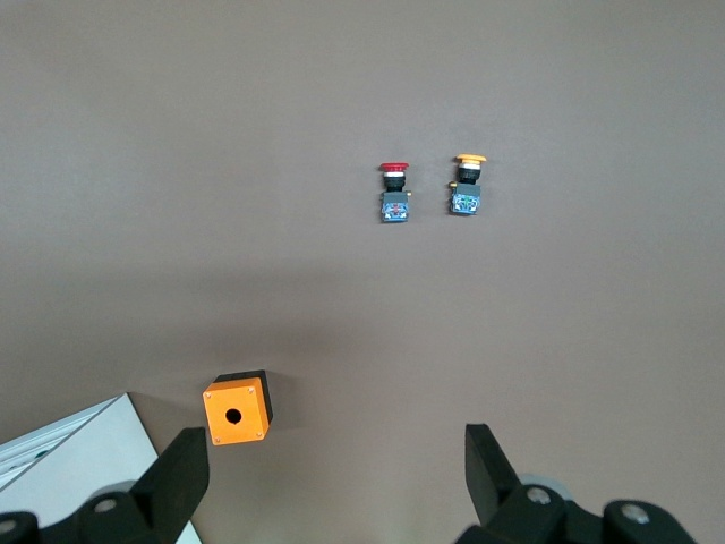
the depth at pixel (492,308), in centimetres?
roughly 63.1 cm

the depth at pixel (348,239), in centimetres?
roughly 61.8 cm

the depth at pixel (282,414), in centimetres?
roughly 65.7 cm

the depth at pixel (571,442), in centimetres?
roughly 66.1 cm

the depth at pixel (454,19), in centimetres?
roughly 57.2 cm

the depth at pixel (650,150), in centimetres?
roughly 59.5 cm

